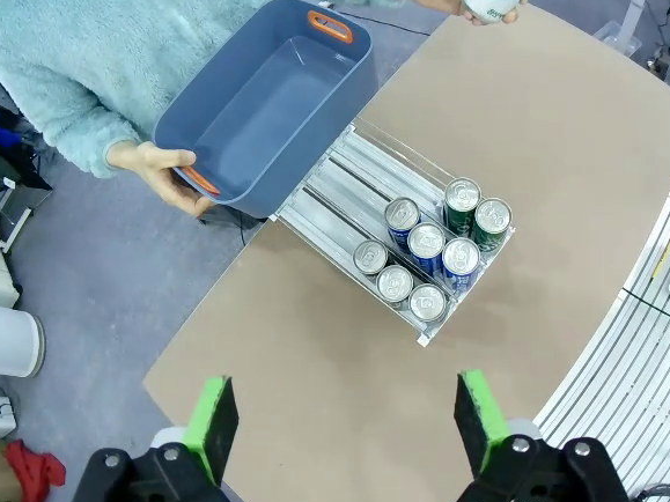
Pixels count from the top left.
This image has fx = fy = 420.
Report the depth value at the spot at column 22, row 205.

around 232.3 centimetres

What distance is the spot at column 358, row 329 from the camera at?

around 69.4 centimetres

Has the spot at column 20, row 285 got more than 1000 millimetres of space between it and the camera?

yes

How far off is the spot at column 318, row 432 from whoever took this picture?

around 66.4 centimetres

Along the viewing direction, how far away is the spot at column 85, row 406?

around 177.8 centimetres

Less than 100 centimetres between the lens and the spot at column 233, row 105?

yes

